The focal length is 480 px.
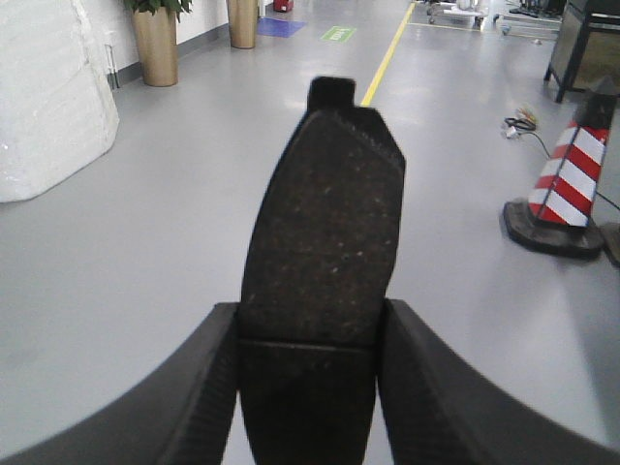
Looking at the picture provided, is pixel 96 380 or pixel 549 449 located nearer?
pixel 549 449

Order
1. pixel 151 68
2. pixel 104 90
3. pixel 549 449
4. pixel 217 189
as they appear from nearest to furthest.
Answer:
pixel 549 449, pixel 217 189, pixel 104 90, pixel 151 68

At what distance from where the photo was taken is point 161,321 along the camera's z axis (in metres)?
1.509

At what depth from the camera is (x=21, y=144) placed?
1.953m

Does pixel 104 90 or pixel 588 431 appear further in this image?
pixel 104 90

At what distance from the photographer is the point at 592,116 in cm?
178.0

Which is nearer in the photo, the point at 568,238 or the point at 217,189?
the point at 568,238

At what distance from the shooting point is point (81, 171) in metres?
2.332

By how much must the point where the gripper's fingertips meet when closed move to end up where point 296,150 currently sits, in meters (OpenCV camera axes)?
(-0.004, -0.051, 0.031)

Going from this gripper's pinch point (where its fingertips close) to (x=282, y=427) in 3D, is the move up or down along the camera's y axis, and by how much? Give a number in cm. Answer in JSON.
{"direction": "down", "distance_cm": 5.1}

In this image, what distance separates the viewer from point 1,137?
1.897 meters

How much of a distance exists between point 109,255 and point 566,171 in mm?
1778

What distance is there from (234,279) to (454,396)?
164.2 centimetres

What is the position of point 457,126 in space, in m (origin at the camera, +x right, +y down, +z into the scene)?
(0.968, -0.591, 3.120)

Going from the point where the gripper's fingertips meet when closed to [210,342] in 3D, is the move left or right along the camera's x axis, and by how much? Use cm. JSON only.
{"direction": "left", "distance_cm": 1.9}

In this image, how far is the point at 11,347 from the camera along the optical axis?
1.394 metres

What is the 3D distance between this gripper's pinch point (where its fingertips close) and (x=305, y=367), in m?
0.063

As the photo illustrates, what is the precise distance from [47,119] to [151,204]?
0.567 meters

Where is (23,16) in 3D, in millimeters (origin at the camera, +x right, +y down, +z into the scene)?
(-1115, -784, 1879)

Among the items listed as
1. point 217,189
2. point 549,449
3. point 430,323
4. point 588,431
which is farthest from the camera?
point 217,189

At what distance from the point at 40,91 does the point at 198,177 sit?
740 mm

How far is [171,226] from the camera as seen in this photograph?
195.9 cm

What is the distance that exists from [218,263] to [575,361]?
1.222m

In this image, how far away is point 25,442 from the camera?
115.2 centimetres

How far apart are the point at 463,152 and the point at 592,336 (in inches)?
55.77

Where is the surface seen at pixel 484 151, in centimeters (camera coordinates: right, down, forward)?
(102.7, -38.3, 280.1)

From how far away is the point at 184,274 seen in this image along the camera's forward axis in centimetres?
170.4
